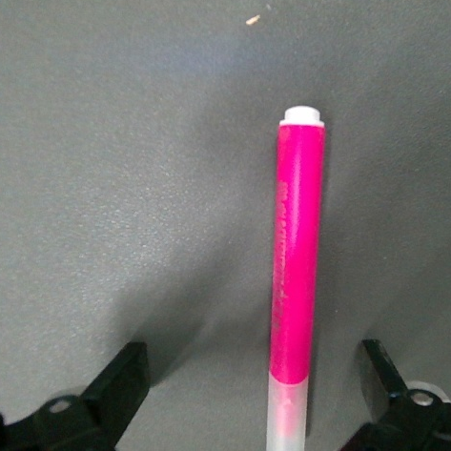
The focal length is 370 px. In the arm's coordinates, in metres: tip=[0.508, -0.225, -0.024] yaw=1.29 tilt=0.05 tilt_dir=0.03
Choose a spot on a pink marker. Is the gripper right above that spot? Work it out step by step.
Pink marker: pixel (296, 261)
Going straight down, the gripper lands at: (256, 365)
Error right in the image ~ 0.017 m
Error up in the image ~ 0.054 m
Image right, in the arm's axes = (cos(yaw), sin(yaw)) = (cos(1.29), sin(1.29)) = (0.277, 0.961)
Image up, in the arm's axes = (-sin(yaw), cos(yaw)) = (-0.961, 0.277)
Move = error right * image right + error up * image up = 0.017 * (0.277, 0.961) + 0.054 * (-0.961, 0.277) = (-0.047, 0.031) m
Goal = tip + move = (0.508, -0.225) + (-0.047, 0.031) = (0.461, -0.194) m
Length of the move = sqrt((-0.047)**2 + 0.031**2) = 0.056 m
Lined up (within 0.02 m)? 0.056 >= 0.02, so no
